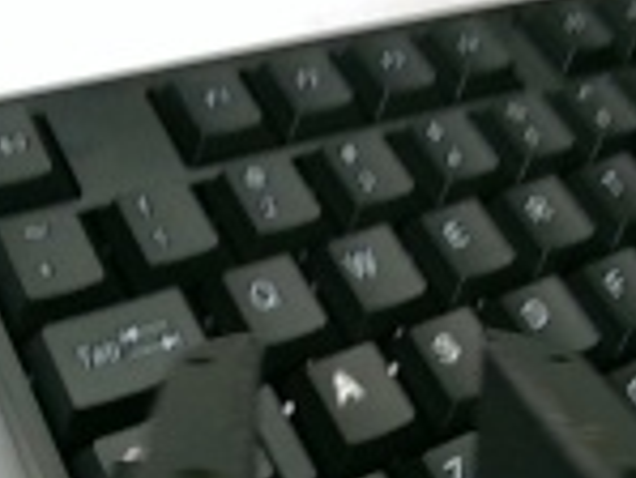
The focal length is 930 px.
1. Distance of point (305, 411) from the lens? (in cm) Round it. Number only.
14
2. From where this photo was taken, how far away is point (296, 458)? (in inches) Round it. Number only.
5
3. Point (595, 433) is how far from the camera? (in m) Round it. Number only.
0.08
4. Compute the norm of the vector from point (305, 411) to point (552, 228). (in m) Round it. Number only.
0.06
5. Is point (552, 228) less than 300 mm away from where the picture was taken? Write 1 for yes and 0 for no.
1
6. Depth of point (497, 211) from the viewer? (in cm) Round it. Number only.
17
